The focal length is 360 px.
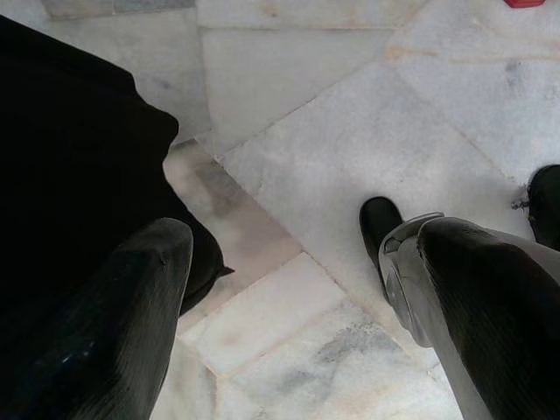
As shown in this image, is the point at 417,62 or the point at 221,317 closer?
the point at 417,62

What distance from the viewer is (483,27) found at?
1.905ft

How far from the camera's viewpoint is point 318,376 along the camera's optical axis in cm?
65.1

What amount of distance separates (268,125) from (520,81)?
0.42 meters

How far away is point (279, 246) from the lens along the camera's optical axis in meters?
0.65

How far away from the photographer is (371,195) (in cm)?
61.9

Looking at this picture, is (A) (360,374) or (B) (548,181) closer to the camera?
(B) (548,181)

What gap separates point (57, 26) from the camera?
2.355 ft

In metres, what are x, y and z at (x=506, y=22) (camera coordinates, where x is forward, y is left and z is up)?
(0.575, -0.359, 0.303)

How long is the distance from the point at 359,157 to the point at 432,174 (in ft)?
0.41

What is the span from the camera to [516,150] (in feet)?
1.91

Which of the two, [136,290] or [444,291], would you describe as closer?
[136,290]

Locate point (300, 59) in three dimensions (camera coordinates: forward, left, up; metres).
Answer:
(0.626, -0.030, 0.263)

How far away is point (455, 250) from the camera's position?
82 millimetres

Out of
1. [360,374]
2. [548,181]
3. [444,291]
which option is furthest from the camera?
[360,374]

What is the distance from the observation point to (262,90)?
64.0 cm

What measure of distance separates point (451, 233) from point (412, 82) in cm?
58.6

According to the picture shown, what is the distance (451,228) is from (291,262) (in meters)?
0.56

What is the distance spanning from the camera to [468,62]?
23.11 inches

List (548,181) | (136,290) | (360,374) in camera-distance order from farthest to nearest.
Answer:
1. (360,374)
2. (548,181)
3. (136,290)

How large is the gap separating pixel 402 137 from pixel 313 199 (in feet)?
0.60

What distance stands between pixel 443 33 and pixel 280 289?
0.52m

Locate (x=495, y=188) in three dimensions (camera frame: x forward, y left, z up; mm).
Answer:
(590, -351, 36)
